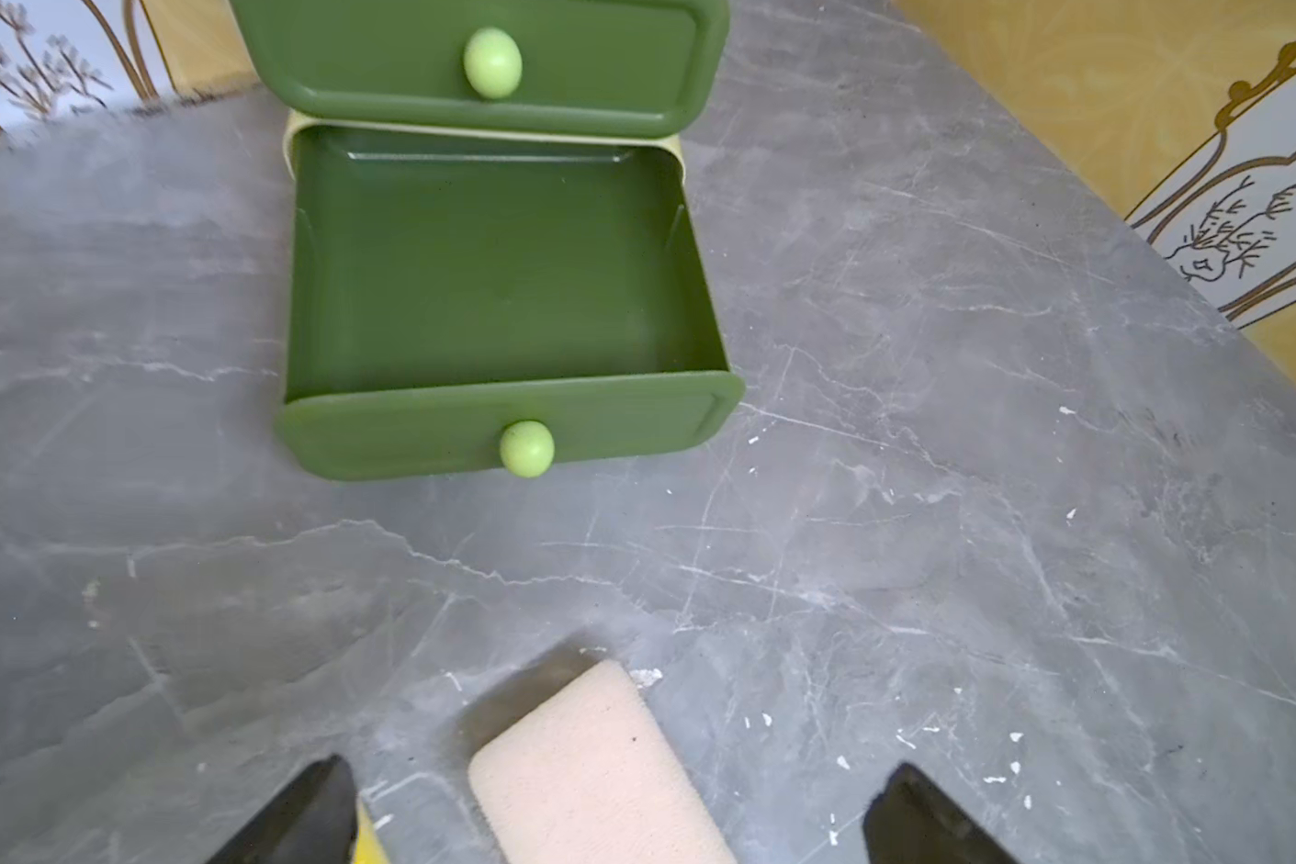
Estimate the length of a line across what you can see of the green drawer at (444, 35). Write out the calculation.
Physical span ≈ 19.0 cm
Edge pixels: (235, 12), (715, 65)
Apparent span = √((715 - 235)² + (65 - 12)²) = 483 px
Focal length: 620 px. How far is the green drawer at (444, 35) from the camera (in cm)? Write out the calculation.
Depth = focal length × physical span / apparent span = 620 × 19.0 / 483 = 24.4 cm
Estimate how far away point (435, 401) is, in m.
0.236
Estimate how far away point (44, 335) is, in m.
0.298
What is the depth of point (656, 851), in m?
0.232
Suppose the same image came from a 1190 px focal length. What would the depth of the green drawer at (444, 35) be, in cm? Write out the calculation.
Depth = focal length × physical span / apparent span = 1190 × 19.0 / 483 = 46.8 cm
